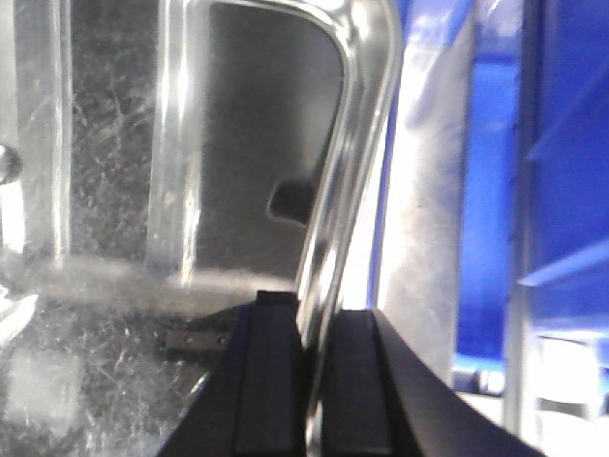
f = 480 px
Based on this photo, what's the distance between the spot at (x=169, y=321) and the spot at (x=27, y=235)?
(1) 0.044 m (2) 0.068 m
2
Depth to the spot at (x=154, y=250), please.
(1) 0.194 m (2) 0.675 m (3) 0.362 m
1
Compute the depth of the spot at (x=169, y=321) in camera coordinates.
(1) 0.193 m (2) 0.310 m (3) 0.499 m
1
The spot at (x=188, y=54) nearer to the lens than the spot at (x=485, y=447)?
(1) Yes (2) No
2
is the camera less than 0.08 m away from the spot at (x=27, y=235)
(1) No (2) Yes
1
